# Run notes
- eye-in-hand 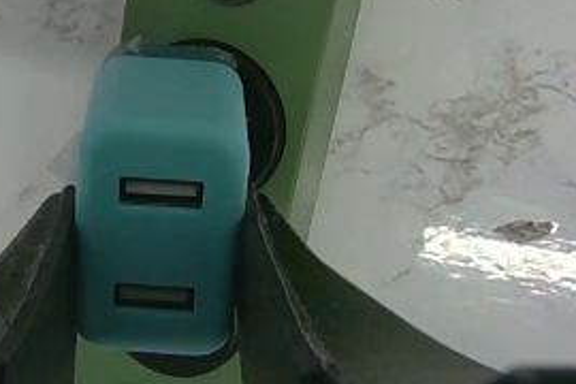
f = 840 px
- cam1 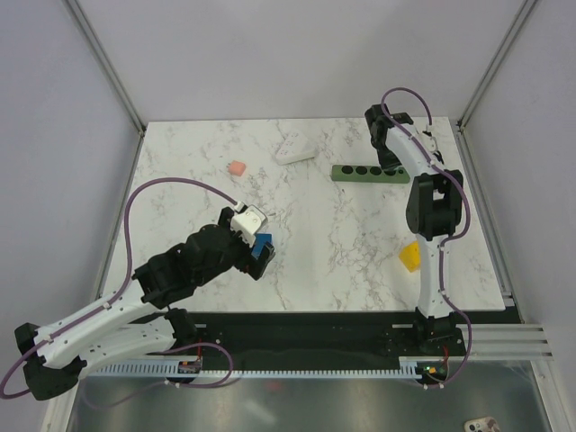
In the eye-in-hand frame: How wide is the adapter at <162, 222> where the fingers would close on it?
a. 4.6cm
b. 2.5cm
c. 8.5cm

b

